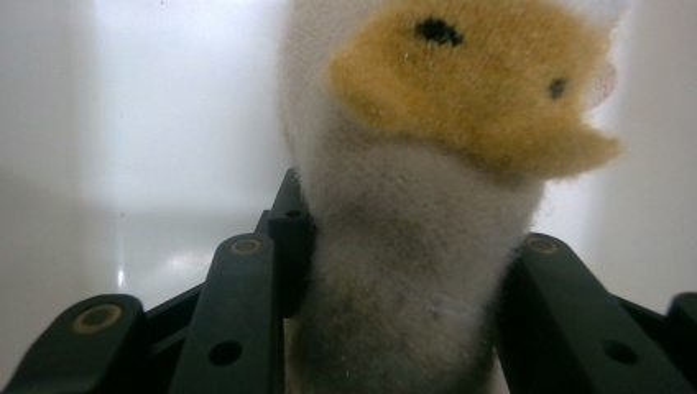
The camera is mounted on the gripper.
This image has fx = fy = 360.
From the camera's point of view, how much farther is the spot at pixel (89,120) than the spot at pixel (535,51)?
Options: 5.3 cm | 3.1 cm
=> 5.3 cm
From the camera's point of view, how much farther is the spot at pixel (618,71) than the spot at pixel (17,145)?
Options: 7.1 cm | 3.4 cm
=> 3.4 cm
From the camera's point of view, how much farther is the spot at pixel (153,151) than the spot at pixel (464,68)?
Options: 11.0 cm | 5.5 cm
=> 5.5 cm
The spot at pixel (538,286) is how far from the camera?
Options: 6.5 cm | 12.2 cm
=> 6.5 cm
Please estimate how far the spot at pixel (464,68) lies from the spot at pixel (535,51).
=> 1.1 cm.
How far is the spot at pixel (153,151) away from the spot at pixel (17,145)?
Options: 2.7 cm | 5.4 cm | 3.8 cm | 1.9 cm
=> 3.8 cm
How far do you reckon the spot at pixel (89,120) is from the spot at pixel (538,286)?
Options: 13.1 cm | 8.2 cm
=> 13.1 cm
